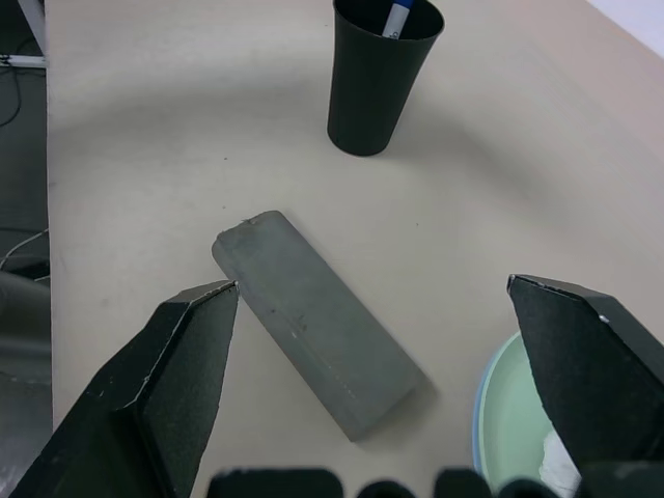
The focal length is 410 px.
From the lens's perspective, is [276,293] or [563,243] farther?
[563,243]

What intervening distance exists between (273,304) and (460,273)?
15.1 cm

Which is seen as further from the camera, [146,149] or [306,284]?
[146,149]

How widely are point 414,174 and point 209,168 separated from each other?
18.0 cm

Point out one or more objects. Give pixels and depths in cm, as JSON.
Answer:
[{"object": "thin white blue-capped marker", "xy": [398, 18], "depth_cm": 30.2}]

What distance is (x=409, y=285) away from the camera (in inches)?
11.91

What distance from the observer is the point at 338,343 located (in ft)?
0.81

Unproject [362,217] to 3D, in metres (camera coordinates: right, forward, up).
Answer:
(0.029, 0.332, 0.026)

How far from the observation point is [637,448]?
0.06 meters

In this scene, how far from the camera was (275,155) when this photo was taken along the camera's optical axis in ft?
1.17

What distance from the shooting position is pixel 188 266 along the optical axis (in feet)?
0.95

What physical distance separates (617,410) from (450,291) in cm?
24.2

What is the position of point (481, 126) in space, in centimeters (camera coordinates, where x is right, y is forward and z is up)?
(16.1, 42.1, 12.8)

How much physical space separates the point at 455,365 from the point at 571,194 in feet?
0.74

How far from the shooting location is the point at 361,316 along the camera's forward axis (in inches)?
10.39

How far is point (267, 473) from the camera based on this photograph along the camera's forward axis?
0.162 feet

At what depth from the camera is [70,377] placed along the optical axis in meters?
0.24

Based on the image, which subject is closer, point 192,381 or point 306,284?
point 192,381
